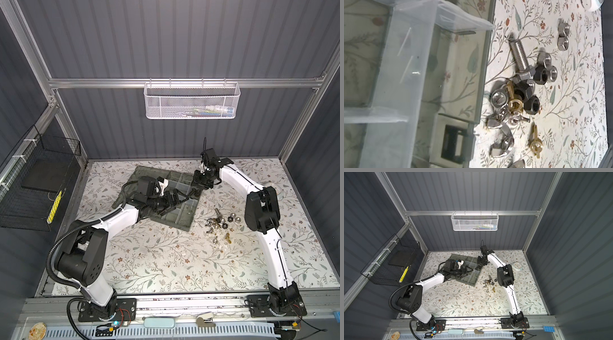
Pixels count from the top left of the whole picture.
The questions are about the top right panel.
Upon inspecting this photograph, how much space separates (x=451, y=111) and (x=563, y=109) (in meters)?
0.28

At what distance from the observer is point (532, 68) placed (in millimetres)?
308

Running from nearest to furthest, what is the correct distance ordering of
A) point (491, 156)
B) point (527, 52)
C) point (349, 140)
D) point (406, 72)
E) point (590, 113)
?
1. point (406, 72)
2. point (349, 140)
3. point (491, 156)
4. point (527, 52)
5. point (590, 113)

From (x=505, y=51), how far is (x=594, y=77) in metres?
0.38

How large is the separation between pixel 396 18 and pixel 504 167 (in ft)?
0.71

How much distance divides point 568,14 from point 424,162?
354 millimetres

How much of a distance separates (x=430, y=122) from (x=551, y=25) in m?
0.26

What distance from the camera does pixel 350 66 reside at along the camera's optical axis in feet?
0.59

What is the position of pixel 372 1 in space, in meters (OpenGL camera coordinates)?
(-0.074, 0.057, -0.184)

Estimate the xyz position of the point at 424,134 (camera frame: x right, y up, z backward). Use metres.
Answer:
(-0.044, -0.040, -0.223)

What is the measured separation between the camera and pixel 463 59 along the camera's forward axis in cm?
22.2

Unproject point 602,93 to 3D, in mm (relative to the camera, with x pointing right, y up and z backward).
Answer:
(353, -27, -601)

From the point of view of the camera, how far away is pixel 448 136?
21.4 cm

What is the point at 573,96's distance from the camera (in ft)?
1.50

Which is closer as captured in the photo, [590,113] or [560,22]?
[560,22]

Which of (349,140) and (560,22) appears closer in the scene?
(349,140)

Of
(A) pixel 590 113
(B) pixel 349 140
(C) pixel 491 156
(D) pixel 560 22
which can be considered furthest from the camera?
(A) pixel 590 113

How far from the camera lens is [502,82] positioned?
0.30m

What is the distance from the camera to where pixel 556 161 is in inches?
16.23

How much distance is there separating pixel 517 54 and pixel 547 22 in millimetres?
112

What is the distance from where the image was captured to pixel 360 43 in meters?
0.18

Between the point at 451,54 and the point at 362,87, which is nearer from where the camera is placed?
the point at 362,87

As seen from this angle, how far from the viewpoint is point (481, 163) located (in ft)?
0.92
